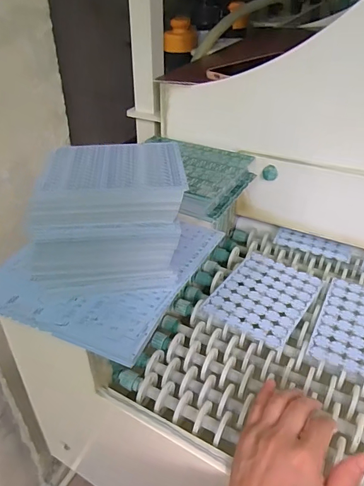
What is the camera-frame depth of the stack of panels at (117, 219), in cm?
41.3
